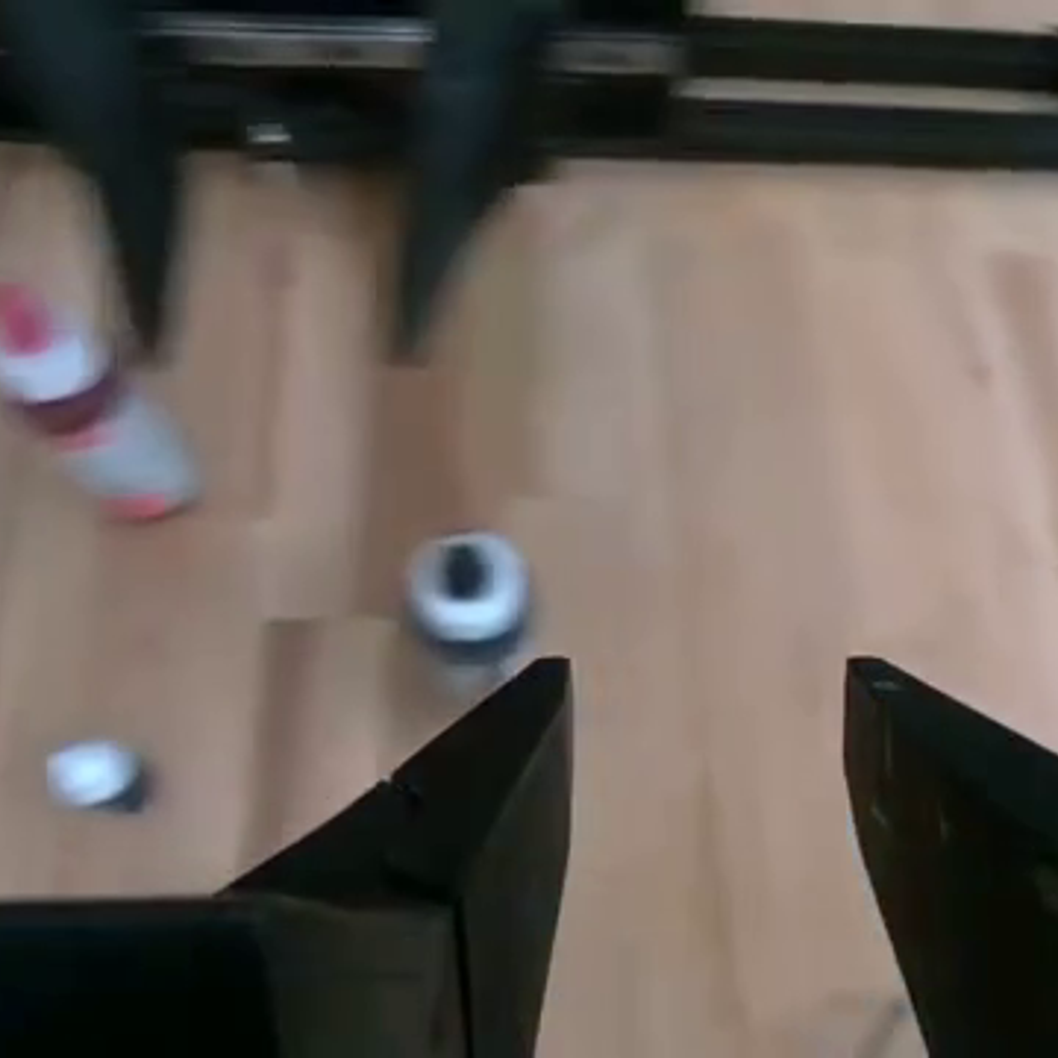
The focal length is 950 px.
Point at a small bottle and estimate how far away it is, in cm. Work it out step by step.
Location: (54, 368)
Edge pixels: (42, 434), (116, 364)
Size in pixels = sqrt((116 - 42)^2 + (434 - 364)^2) = 102 px
True size: about 3.1 cm
Distance = focal length * true size / size in pixels = 950 * 3.1 / 102 = 28.9 cm
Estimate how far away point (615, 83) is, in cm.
22.9
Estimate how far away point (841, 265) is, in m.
0.43
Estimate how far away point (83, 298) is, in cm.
38.2
